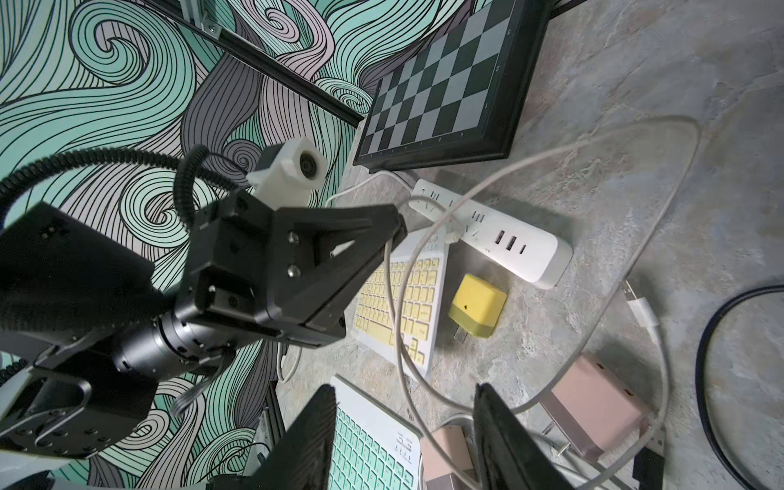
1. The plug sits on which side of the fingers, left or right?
right
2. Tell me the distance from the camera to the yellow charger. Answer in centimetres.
25.4 centimetres
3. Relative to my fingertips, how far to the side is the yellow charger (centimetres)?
7.0 centimetres right
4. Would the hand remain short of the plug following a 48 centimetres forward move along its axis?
no
